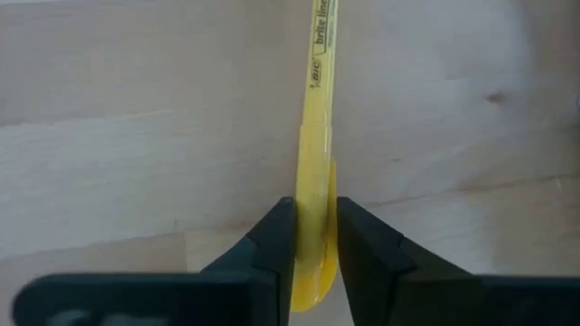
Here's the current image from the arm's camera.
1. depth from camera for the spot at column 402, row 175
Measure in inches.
5 inches.
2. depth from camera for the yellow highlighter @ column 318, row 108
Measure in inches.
4 inches.
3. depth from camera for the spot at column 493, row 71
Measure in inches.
5 inches.
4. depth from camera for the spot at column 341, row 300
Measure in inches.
4 inches.
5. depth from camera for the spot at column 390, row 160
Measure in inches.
5 inches.
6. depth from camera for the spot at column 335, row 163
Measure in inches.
4 inches.
